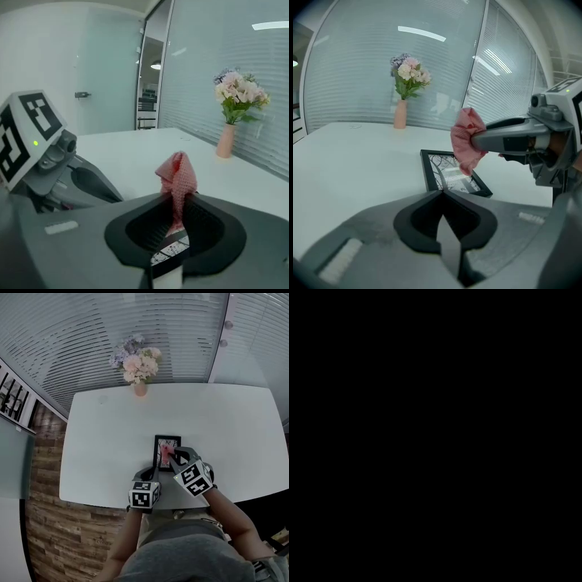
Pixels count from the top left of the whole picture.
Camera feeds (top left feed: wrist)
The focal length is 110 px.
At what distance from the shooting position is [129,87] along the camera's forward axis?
1.663 meters

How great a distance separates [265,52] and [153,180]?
0.572 m

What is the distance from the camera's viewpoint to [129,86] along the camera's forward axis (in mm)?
1657

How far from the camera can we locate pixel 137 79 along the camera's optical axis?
163.8 centimetres

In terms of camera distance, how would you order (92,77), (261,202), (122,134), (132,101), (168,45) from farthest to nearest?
(132,101), (92,77), (168,45), (122,134), (261,202)

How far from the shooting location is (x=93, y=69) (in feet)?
4.629

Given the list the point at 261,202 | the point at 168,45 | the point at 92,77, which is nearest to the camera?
the point at 261,202

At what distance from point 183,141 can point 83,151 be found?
0.411 meters

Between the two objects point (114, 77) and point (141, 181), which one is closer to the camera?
point (141, 181)

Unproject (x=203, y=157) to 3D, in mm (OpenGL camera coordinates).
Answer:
(204, -50, -339)

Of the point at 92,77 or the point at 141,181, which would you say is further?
the point at 92,77

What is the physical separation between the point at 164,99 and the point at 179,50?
1.319 feet

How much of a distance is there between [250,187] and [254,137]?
214 millimetres

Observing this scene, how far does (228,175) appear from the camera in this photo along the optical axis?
0.238m

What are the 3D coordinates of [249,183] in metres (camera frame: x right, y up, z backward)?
(0.270, -0.113, -0.198)

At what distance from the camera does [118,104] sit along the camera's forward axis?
171.8 cm

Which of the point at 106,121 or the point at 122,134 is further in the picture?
the point at 106,121

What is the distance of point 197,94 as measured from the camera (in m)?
0.520

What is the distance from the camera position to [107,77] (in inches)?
59.31

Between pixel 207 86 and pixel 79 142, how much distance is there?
65.4 centimetres

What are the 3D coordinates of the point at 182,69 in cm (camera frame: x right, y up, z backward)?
(22.4, 50.7, -60.1)

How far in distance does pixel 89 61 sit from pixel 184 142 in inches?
70.05

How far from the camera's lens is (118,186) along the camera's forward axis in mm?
242
